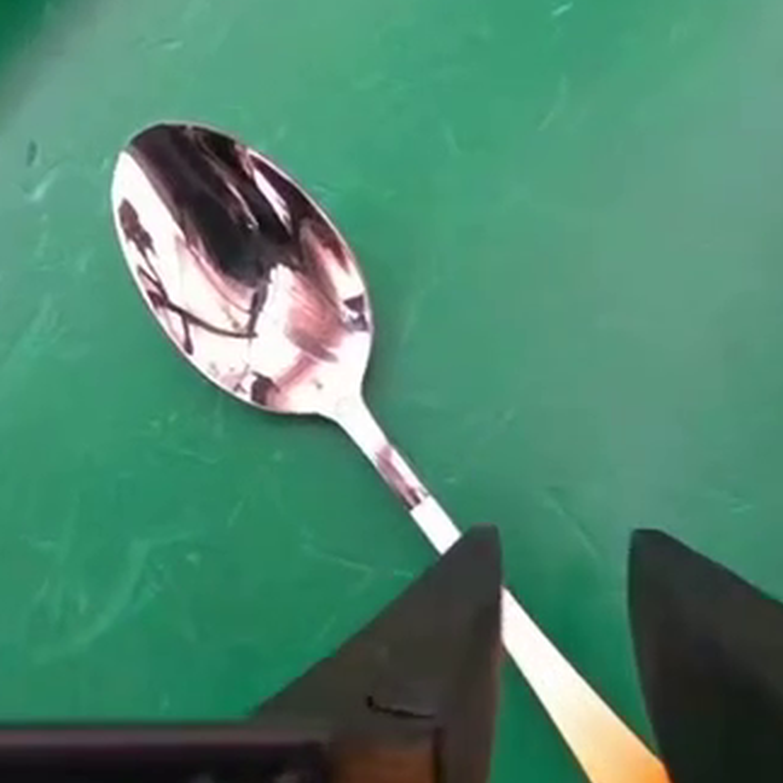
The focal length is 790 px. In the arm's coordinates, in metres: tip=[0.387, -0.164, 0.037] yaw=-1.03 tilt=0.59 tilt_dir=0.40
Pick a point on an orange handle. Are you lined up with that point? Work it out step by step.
Orange handle: at (561, 704)
Spot straight below the gripper: (538, 570)
Error right in the picture ≈ 0.003 m
Error up in the picture ≈ -0.022 m
Picture right, in the arm's axes = (cos(yaw), sin(yaw)) = (cos(-1.03), sin(-1.03)) = (0.515, -0.857)
Picture up, in the arm's axes = (-sin(yaw), cos(yaw)) = (0.857, 0.515)
Move = error right × picture right + error up × picture up = 0.003 × (0.515, -0.857) + (-0.022) × (0.857, 0.515) = (-0.017, -0.014) m
Target = tip + move = (0.387, -0.164) + (-0.017, -0.014) = (0.370, -0.178) m
Distance to move = √((-0.017)² + (-0.014)²) = 0.022 m
Lined up (within 0.02 m)? 0.022 ≥ 0.02, so no
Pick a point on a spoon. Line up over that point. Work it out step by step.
Spoon: at (240, 257)
Spot straight below the gripper: (538, 570)
Error right in the picture ≈ -0.052 m
Error up in the picture ≈ 0.051 m
Picture right, in the arm's axes = (cos(yaw), sin(yaw)) = (cos(-1.03), sin(-1.03)) = (0.515, -0.857)
Picture up, in the arm's axes = (-sin(yaw), cos(yaw)) = (0.857, 0.515)
Move = error right × picture right + error up × picture up = -0.052 × (0.515, -0.857) + 0.051 × (0.857, 0.515) = (0.017, 0.071) m
Target = tip + move = (0.387, -0.164) + (0.017, 0.071) = (0.404, -0.093) m
Distance to move = √(0.017² + 0.071²) = 0.073 m
Lined up to begin with (within 0.02 m)? 0.073 ≥ 0.02, so no
